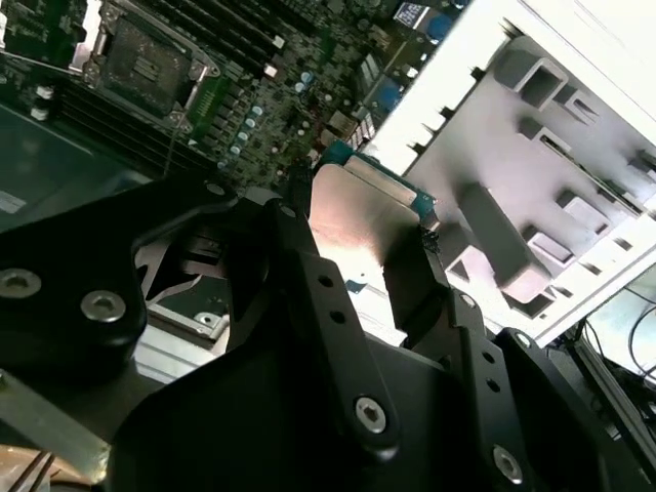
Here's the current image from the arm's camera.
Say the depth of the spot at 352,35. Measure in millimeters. The depth is 316 mm.
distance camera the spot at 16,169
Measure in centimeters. The camera is 29.5 cm from the spot at 16,169.
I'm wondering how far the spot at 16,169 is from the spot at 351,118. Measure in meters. I'd say 0.255 m.
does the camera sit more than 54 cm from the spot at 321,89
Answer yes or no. No.
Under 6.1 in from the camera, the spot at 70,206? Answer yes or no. No.
